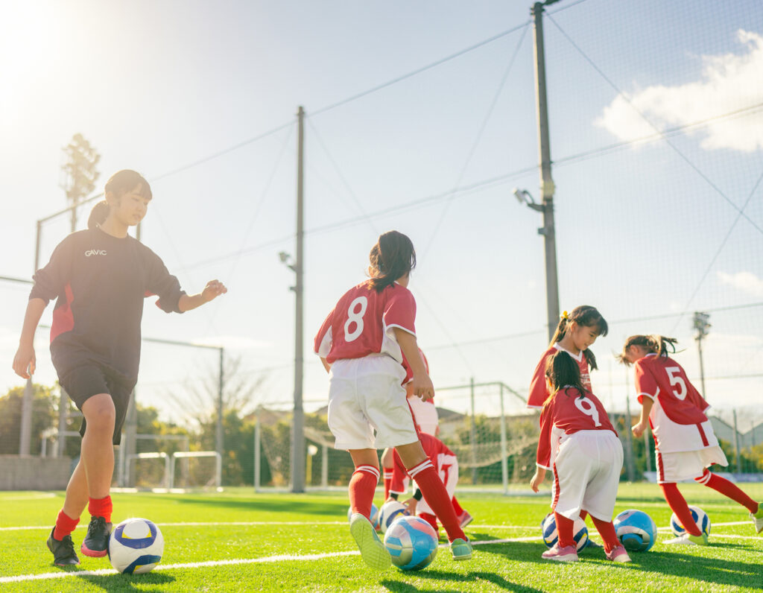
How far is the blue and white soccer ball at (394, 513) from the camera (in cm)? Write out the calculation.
Opposite edges: (379, 527), (406, 506)
Actual span ≈ 21.8 cm
Span in the image = √((406 − 379)² + (527 − 506)²) = 34 px
Focal length ≈ 710 px
Distance = focal length × actual span / span in the image = 710 × 21.8 / 34 = 455.2 cm
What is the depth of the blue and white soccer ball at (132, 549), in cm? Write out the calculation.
Opposite edges: (136, 518), (136, 573)
Actual span ≈ 23.2 cm
Span in the image = 573 − 518 = 55 px
Distance = focal length × actual span / span in the image = 710 × 23.2 / 55 = 299.5 cm
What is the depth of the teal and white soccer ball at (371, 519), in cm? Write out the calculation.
Opposite edges: (347, 516), (378, 516)
Actual span ≈ 21.5 cm
Span in the image = 378 − 347 = 31 px
Distance = focal length × actual span / span in the image = 710 × 21.5 / 31 = 492.4 cm
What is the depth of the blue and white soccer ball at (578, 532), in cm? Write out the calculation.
Opposite edges: (541, 531), (588, 531)
Actual span ≈ 25.8 cm
Span in the image = 588 − 541 = 47 px
Distance = focal length × actual span / span in the image = 710 × 25.8 / 47 = 389.7 cm
